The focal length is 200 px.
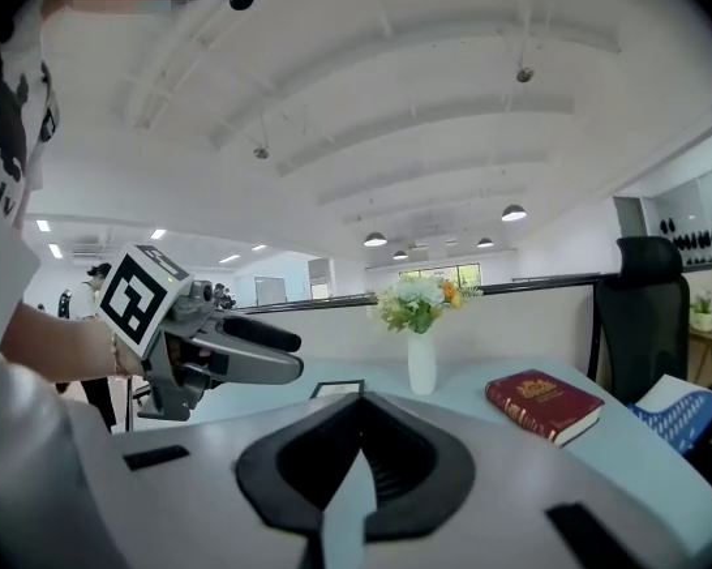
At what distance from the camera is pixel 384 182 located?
409.4 cm

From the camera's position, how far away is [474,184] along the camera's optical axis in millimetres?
4002

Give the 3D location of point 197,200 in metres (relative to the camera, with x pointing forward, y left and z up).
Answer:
(2.526, 2.485, 1.355)

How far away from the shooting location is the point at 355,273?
6.00 meters

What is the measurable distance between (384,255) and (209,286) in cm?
623.4

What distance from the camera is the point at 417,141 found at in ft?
10.06

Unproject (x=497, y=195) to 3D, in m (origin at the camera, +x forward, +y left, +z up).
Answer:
(4.165, -3.568, 2.329)

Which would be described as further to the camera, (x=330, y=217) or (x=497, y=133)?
(x=330, y=217)

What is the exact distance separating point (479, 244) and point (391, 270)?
280.1 cm

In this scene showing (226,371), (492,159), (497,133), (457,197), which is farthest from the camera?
(457,197)

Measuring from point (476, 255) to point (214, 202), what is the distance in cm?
646.3

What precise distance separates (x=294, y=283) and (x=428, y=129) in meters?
4.67

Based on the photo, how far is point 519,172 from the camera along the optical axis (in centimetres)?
331.0

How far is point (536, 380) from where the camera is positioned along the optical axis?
328 mm

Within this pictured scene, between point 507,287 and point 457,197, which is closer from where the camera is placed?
point 507,287

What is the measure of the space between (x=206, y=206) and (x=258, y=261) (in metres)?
2.60

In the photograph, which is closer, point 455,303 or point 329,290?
point 455,303

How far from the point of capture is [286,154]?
3116 millimetres

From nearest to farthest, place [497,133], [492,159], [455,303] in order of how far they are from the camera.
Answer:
[455,303] → [497,133] → [492,159]

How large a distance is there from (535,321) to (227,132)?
387.1 centimetres

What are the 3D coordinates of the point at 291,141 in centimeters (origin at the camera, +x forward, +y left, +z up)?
(284.4, 107.6, 238.8)

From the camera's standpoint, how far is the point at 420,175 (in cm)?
387.6

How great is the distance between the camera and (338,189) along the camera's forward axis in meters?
4.40
